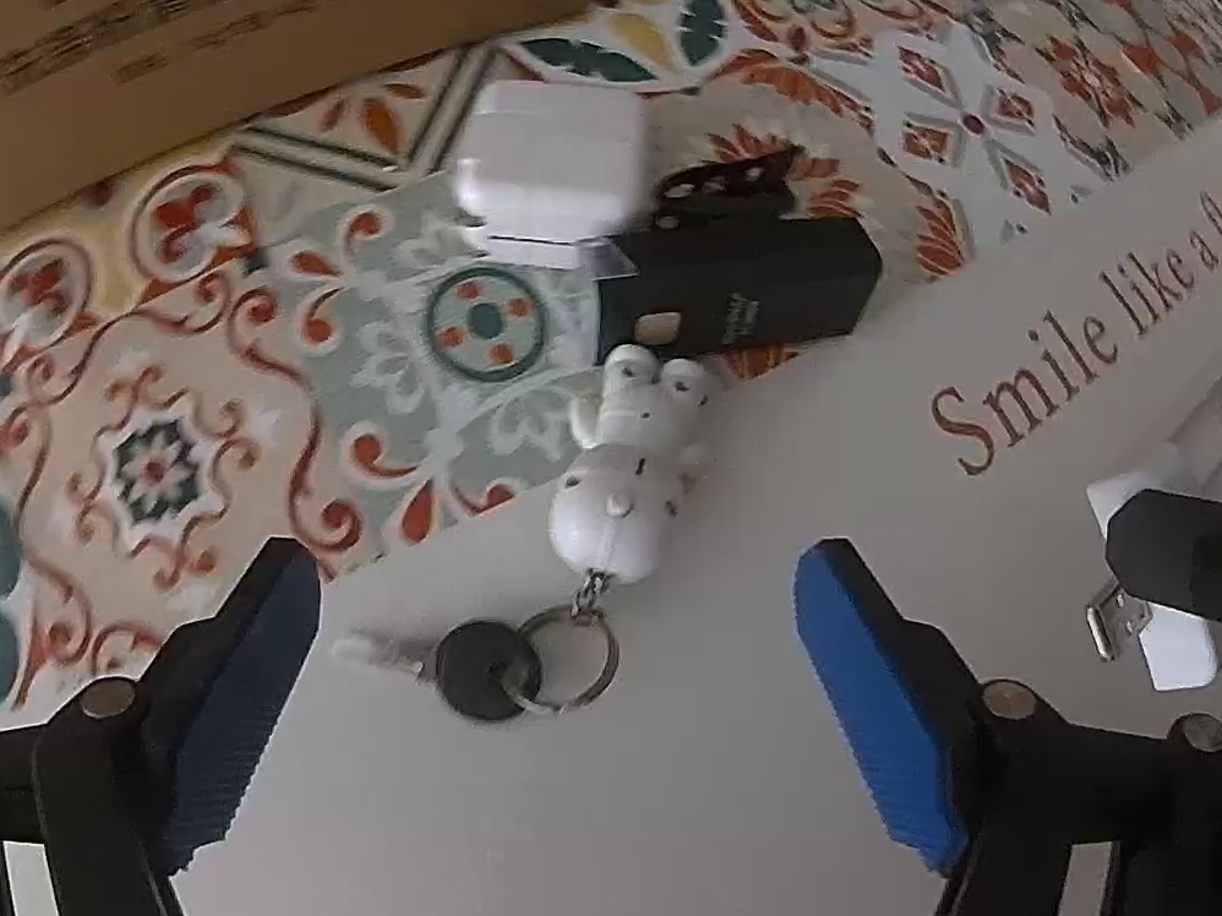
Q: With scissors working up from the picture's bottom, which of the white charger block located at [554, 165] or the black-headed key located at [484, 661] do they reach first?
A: the black-headed key
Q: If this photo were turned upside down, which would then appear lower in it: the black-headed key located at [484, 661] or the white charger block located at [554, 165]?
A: the white charger block
